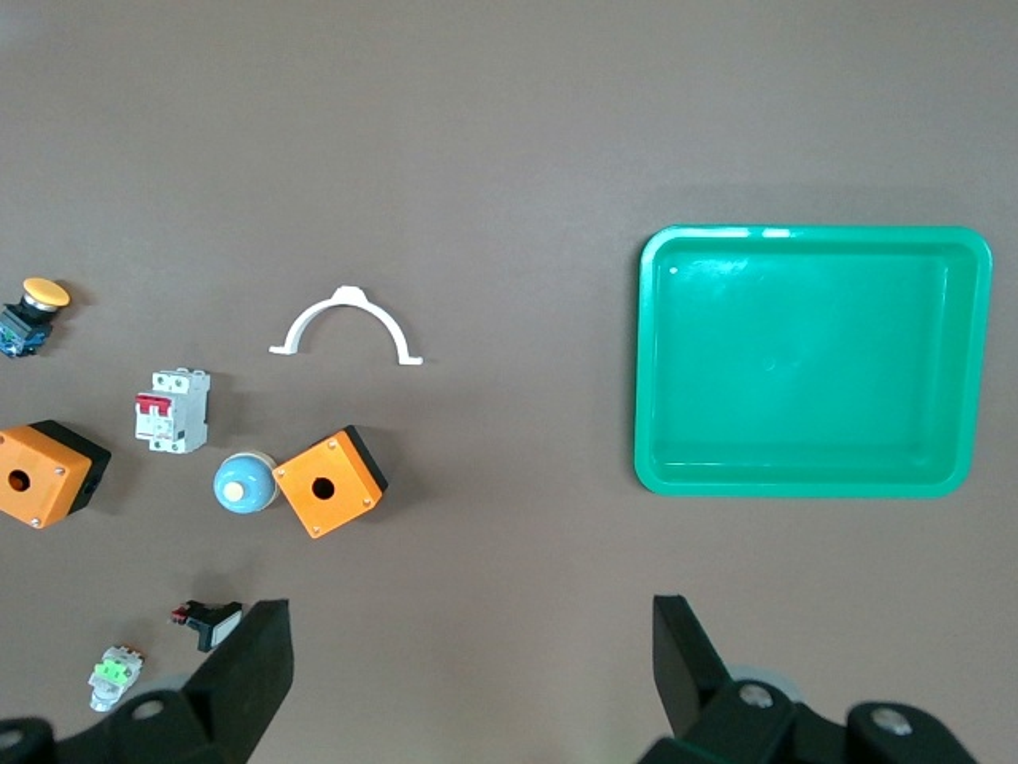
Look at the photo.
true width of the green tray = 33.4 cm
the green tray depth from viewpoint = 62.1 cm
